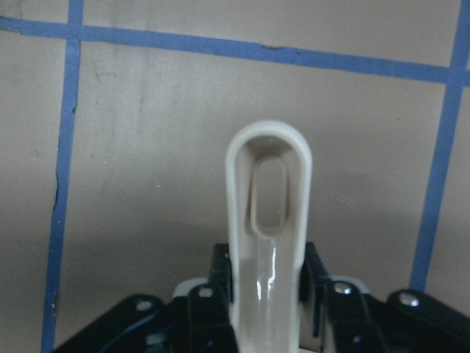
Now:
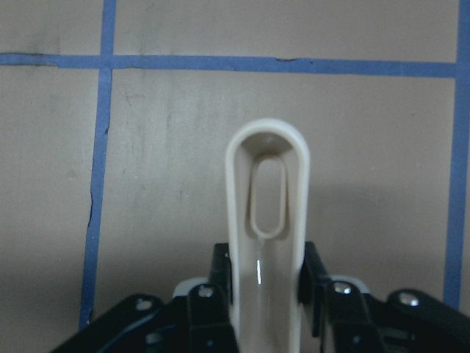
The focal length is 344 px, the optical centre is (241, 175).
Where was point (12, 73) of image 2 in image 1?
out of view
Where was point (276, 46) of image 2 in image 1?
[262, 31]
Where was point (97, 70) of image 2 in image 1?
[64, 41]
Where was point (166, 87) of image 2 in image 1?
[140, 67]
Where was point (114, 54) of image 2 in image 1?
[84, 24]
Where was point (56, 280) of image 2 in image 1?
[19, 262]
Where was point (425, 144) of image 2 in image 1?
[407, 151]
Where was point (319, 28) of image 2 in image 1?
[309, 15]
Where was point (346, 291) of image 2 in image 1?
on the gripper
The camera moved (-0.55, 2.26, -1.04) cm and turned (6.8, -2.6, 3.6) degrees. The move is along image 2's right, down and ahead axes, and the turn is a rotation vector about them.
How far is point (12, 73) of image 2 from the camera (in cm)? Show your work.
Same point in image 1: out of view, so can't triangulate
Estimated depth ≈ 25.6 cm
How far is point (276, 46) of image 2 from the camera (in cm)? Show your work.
Same point in image 1: (262, 31)
Lens distortion: small
Corrected for the turn = (262, 31) rotated by (-6.8, 2.6, -3.6) degrees = (269, 75)
Disparity in y = 75 - 46 = 29 px
Pixels from centre = 75 - 175 = -100 px
Depth = (focal length · move down - pixels from centre · move ahead) / disparity = (344 · 2.26 - (-100) · (-1.04)) / 29 = (777.44 - 104) / 29 = 673.44 / 29 = 23.2 cm
